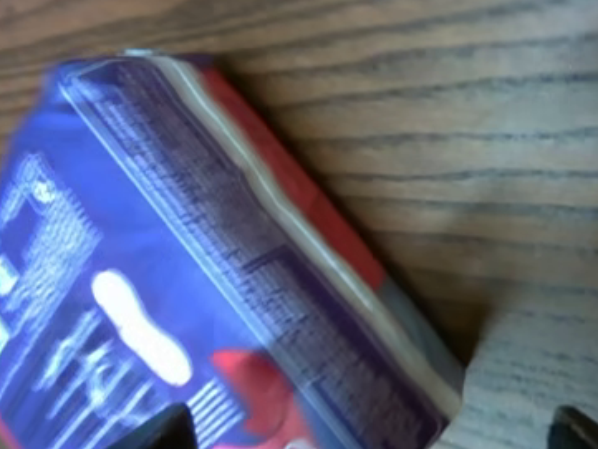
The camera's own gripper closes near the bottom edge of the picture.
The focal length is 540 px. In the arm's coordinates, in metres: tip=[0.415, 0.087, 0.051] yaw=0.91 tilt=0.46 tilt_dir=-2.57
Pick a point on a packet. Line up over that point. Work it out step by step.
Packet: pixel (171, 280)
Spot straight below the gripper: (415, 371)
Gap right in the image ≈ -0.045 m
Gap up in the image ≈ 0.021 m
Image right, in the arm's axes = (cos(yaw), sin(yaw)) = (cos(0.91), sin(0.91)) = (0.614, 0.790)
Image up, in the arm's axes = (-sin(yaw), cos(yaw)) = (-0.790, 0.614)
Move = gap right × image right + gap up × image up = -0.045 × (0.614, 0.790) + 0.021 × (-0.790, 0.614) = (-0.044, -0.023) m
Goal = tip + move = (0.415, 0.087) + (-0.044, -0.023) = (0.371, 0.064) m
Distance to move = √((-0.044)² + (-0.023)²) = 0.050 m
Lined up to begin with (within 0.02 m)? 0.050 ≥ 0.02, so no
